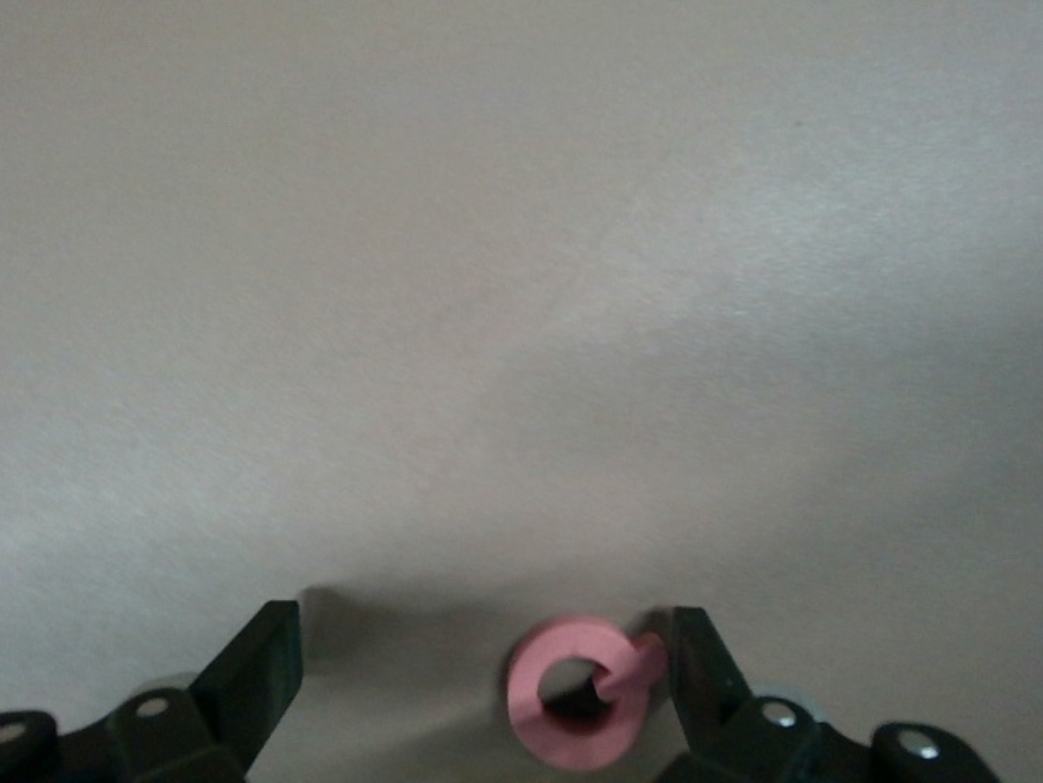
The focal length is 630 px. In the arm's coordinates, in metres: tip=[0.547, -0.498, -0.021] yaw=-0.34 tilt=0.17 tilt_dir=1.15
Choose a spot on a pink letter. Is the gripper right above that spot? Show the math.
Pink letter: at (574, 712)
Where the gripper would land: (486, 637)
Gap right in the image ≈ 0.022 m
Gap up in the image ≈ -0.014 m
Image right, in the arm's axes = (cos(yaw), sin(yaw)) = (cos(-0.34), sin(-0.34)) = (0.943, -0.333)
Image up, in the arm's axes = (-sin(yaw), cos(yaw)) = (0.333, 0.943)
Move = gap right * image right + gap up * image up = 0.022 * (0.943, -0.333) + (-0.014) * (0.333, 0.943) = (0.016, -0.021) m
New position = tip + move = (0.547, -0.498) + (0.016, -0.021) = (0.563, -0.519) m
Length of the move = sqrt(0.016^2 + (-0.021)^2) = 0.026 m
Lined up (within 0.02 m)? 0.026 >= 0.02, so no
